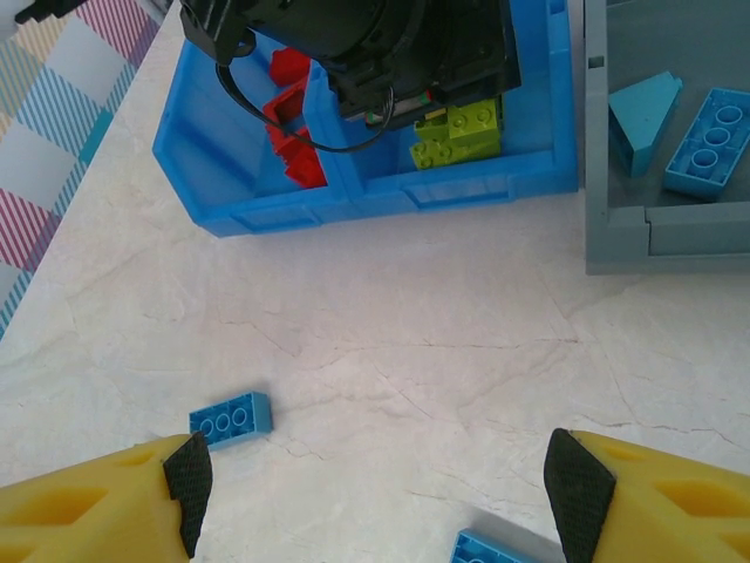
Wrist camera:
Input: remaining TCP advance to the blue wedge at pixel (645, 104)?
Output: 9.5 in.
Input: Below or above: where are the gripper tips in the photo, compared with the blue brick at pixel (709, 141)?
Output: Below.
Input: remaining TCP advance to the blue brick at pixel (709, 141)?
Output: 8.7 in.
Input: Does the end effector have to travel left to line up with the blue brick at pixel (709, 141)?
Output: No.
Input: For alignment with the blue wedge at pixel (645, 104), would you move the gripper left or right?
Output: Right.
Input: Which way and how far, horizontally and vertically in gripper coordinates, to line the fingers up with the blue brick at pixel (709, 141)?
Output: Right by 8.1 in / up by 1.1 in.
